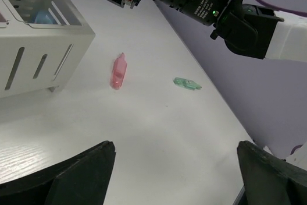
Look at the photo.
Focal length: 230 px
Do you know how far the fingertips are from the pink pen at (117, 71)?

14.9 inches.

